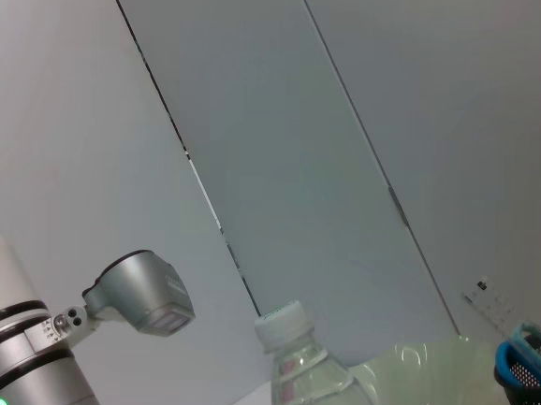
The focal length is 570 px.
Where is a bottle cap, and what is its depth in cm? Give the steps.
Position in the image: (285, 323)
Endpoints: (259, 338), (305, 313)
Span in pixels = √((305 − 259)² + (338 − 313)²) = 52 px
Actual span ≈ 3.0 cm
Distance = focal length × actual span ÷ span in pixels = 570 × 3.0 ÷ 52 = 32.9 cm
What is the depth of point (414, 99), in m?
0.552
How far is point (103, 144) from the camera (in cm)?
86.0
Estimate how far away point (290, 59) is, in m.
0.668
